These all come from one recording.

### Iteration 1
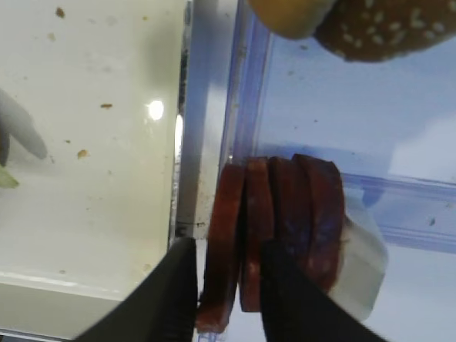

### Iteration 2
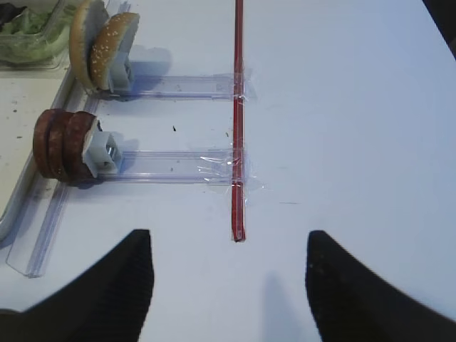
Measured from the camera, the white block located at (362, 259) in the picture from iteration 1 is 13.8 cm away.
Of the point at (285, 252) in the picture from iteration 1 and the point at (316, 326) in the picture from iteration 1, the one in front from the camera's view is the point at (316, 326) in the picture from iteration 1.
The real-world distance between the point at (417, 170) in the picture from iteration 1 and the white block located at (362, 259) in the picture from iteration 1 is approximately 6.7 cm.
